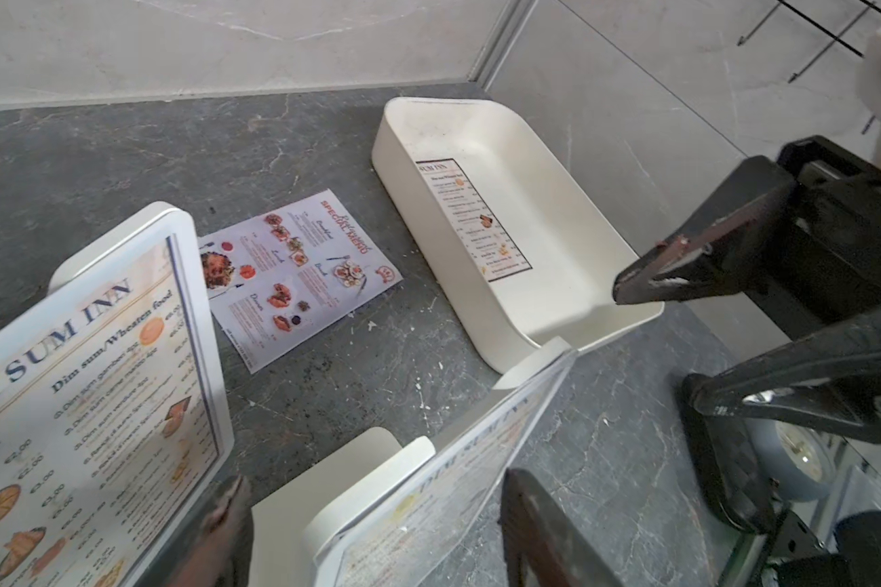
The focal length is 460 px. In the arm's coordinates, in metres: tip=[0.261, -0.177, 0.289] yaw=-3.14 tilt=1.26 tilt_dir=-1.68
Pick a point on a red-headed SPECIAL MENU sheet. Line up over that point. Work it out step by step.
Red-headed SPECIAL MENU sheet: pixel (296, 272)
Spot straight below the gripper: (296, 582)
Error right in the picture ≈ 0.002 m
Error up in the picture ≈ 0.278 m
Picture right, in the arm's axes = (cos(yaw), sin(yaw)) = (cos(-3.14), sin(-3.14)) = (-1.000, -0.002)
Picture up, in the arm's axes = (-sin(yaw), cos(yaw)) = (0.002, -1.000)
Move = error right × picture right + error up × picture up = 0.002 × (-1.000, -0.002) + 0.278 × (0.002, -1.000) = (-0.001, -0.278) m
New position = tip + move = (0.261, -0.177) + (-0.001, -0.278) = (0.260, -0.455) m
Distance to move = √((-0.001)² + (-0.278)²) = 0.278 m
Lined up before moving (within 0.02 m)? 0.278 ≥ 0.02, so no
